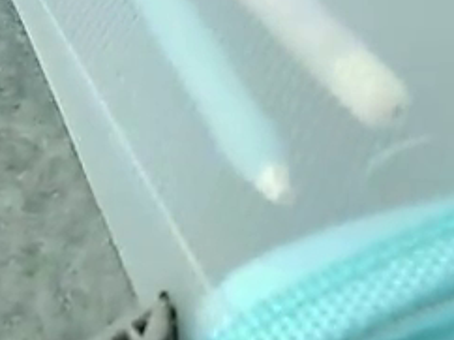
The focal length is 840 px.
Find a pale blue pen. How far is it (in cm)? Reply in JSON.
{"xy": [244, 138], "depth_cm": 19.5}
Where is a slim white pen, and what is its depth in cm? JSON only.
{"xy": [291, 12], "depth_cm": 21.8}
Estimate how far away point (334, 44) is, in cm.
21.1
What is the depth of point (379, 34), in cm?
21.4
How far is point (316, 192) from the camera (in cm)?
18.4
